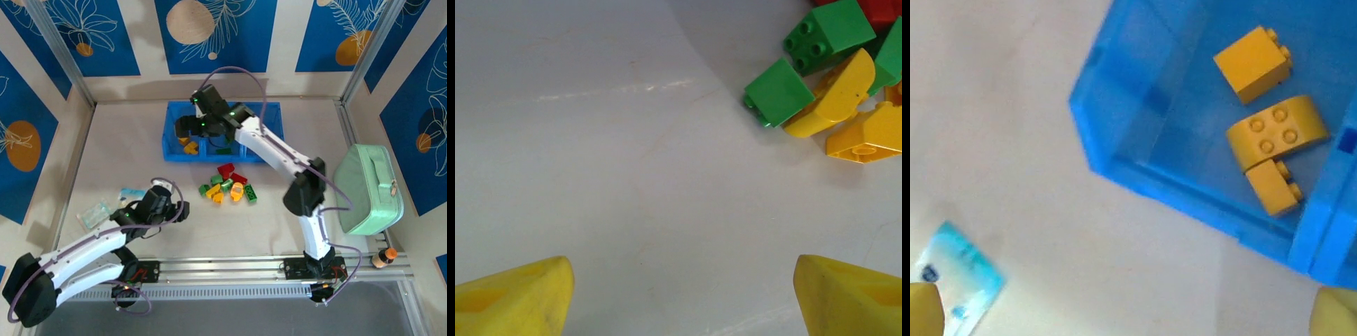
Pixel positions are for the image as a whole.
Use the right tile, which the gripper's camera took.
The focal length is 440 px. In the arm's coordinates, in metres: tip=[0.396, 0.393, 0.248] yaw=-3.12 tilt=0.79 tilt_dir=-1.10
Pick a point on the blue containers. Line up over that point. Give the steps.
Blue containers: pixel (1136, 69)
Where the gripper would land: (1262, 268)
Gap right in the image ≈ -0.064 m
Gap up in the image ≈ 0.126 m
Image right, in the arm's axes = (cos(yaw), sin(yaw)) = (cos(-3.12), sin(-3.12)) = (-1.000, -0.022)
Image up, in the arm's axes = (-sin(yaw), cos(yaw)) = (0.022, -1.000)
Move = gap right × image right + gap up × image up = -0.064 × (-1.000, -0.022) + 0.126 × (0.022, -1.000) = (0.067, -0.125) m
New position = tip + move = (0.396, 0.393) + (0.067, -0.125) = (0.463, 0.268) m
Distance to move = √(0.067² + (-0.125)²) = 0.142 m
Lined up already (within 0.02 m)? 0.142 ≥ 0.02, so no
